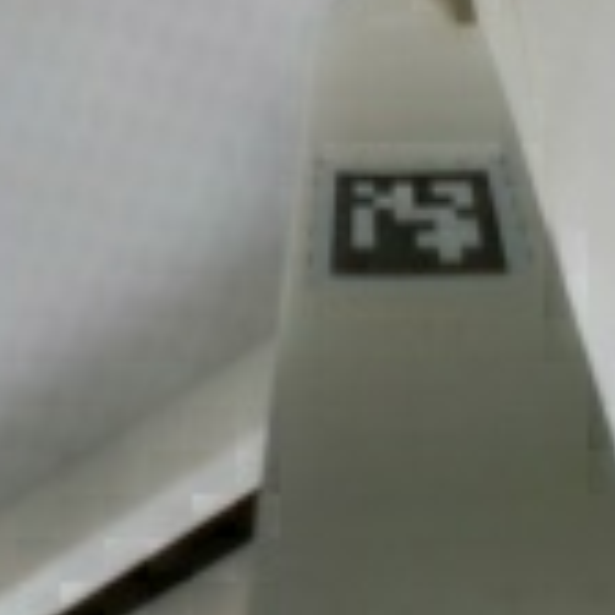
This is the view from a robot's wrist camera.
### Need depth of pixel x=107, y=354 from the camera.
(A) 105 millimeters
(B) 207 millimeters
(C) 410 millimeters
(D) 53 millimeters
(B) 207 millimeters

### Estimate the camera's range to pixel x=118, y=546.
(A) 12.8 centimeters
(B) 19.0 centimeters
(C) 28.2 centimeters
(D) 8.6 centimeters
(B) 19.0 centimeters

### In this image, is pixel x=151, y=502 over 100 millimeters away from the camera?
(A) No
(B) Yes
(B) Yes

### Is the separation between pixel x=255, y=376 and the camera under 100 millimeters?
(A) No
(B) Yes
(A) No

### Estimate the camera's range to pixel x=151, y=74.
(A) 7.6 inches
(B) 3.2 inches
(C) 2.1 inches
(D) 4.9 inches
(A) 7.6 inches

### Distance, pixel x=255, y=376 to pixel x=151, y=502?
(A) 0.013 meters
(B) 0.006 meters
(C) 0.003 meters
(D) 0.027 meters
(D) 0.027 meters

